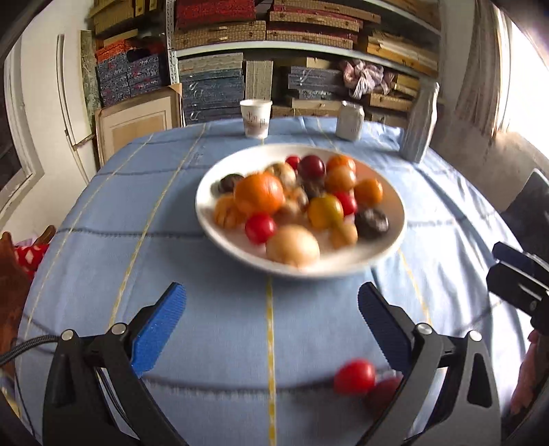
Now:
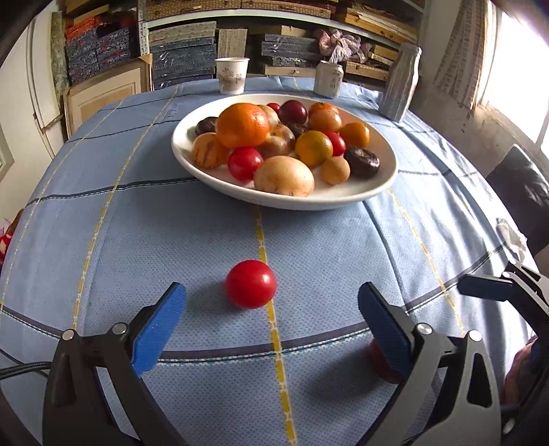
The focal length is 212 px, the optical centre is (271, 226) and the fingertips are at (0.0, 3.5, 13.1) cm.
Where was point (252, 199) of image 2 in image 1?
[262, 269]
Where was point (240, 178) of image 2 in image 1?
[255, 243]
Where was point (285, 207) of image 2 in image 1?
[291, 278]
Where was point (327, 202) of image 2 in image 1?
[331, 272]
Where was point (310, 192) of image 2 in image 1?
[315, 262]
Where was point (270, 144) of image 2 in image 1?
[284, 209]
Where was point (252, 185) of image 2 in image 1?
[264, 252]
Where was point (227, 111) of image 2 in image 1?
[244, 182]
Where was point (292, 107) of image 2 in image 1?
[310, 163]
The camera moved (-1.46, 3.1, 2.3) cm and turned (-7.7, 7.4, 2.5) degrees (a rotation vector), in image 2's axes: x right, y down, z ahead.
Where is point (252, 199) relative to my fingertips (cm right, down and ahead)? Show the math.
In image 1: (262, 269)
Lens distortion: small
With the camera's turn undone = (262, 269) rotated by (7.7, -7.4, -2.5) degrees = (236, 241)
Shift in y = 241 - 199 = 42 px
Pixels from centre = 241 - 226 = 15 px
Depth = (focal length · move down - pixels from centre · move ahead) / shift = (212 · 3.1 - 15 · 2.3) / 42 = (657.2 - 34.5) / 42 = 622.7 / 42 = 14.8 cm
Right of the camera = (x - centre x) · depth / focal length = (252 - 271) · 14.8 / 212 = -1.3 cm
Down from the camera = (y - centre y) · depth / focal length = (199 - 226) · 14.8 / 212 = -1.9 cm
From the fingertips = (right, down, depth) - fingertips = (-1.3, -1.9, 14.8) - (0.0, 3.5, 13.1) = (-1.3, -5.4, 1.7) cm
Would the fingertips close on that exact spot? no
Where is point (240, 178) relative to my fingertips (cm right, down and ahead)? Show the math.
In image 1: (255, 243)
Lens distortion: small
With the camera's turn undone = (255, 243) rotated by (7.7, -7.4, -2.5) degrees = (227, 216)
Shift in y = 216 - 178 = 38 px
Pixels from centre = 216 - 226 = -10 px
Depth = (focal length · move down - pixels from centre · move ahead) / shift = (212 · 3.1 - (-10) · 2.3) / 38 = (657.2 - (-23)) / 38 = 680.2 / 38 = 17.9 cm
Right of the camera = (x - centre x) · depth / focal length = (240 - 271) · 17.9 / 212 = -2.6 cm
Down from the camera = (y - centre y) · depth / focal length = (178 - 226) · 17.9 / 212 = -4.1 cm
From the fingertips = (right, down, depth) - fingertips = (-2.6, -4.1, 17.9) - (0.0, 3.5, 13.1) = (-2.6, -7.6, 4.8) cm
Would the fingertips close on that exact spot? no
